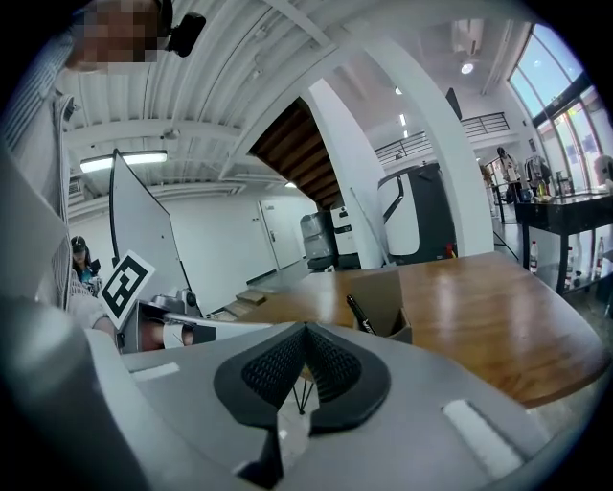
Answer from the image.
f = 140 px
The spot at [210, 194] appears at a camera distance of 9.5 feet.
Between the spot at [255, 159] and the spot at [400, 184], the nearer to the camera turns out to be the spot at [400, 184].
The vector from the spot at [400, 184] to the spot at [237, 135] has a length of 7.3 feet.
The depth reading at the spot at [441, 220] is 3.1 feet.
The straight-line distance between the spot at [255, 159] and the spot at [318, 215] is 5.1 feet.
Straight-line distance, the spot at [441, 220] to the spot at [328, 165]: 5.9 feet.
